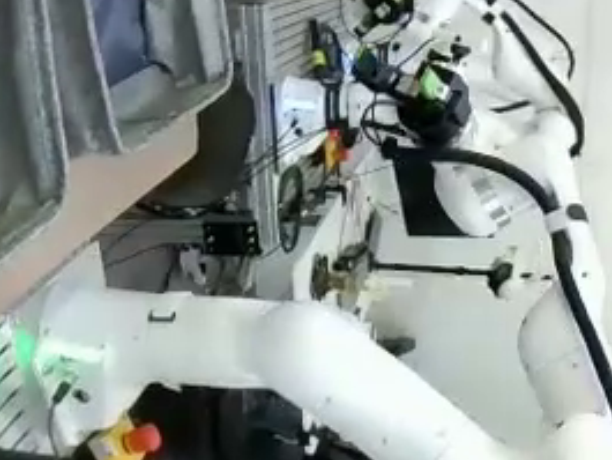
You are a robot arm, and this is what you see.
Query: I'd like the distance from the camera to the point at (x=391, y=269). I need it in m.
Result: 3.324 m, roughly.
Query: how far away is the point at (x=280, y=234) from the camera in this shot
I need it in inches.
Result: Its depth is about 83.8 in.
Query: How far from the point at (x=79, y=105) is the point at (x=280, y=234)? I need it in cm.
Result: Somewhere around 142.5 cm.
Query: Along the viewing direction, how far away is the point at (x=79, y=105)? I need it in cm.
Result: Approximately 71.5 cm.
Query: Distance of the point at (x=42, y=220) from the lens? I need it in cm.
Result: 62.0 cm from the camera.
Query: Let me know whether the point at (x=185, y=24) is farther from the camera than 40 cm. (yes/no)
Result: yes
